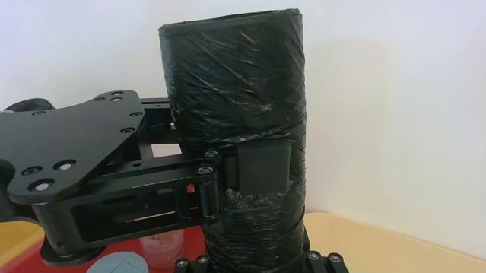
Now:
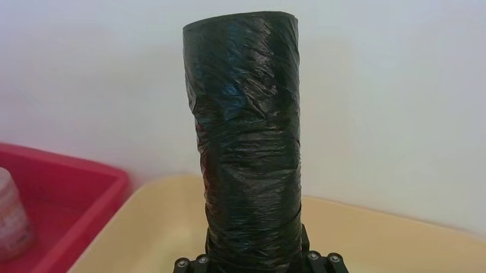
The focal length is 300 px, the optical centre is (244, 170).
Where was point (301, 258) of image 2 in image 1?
on the gripper
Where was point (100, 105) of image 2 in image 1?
hidden
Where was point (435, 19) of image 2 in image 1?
out of view
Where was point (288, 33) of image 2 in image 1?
on the gripper
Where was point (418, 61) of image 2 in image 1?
out of view
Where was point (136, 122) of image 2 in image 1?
hidden
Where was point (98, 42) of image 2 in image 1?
hidden
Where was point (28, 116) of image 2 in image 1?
hidden
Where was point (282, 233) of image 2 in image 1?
on the gripper
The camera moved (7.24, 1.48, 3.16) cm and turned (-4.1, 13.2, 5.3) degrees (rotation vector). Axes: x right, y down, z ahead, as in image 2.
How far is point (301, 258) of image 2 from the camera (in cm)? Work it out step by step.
In image 1: it moves with the camera, so can't triangulate
Depth ≈ 13.9 cm
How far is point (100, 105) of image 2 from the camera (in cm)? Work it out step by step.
In image 1: hidden, so can't triangulate
Depth ≈ 28.7 cm
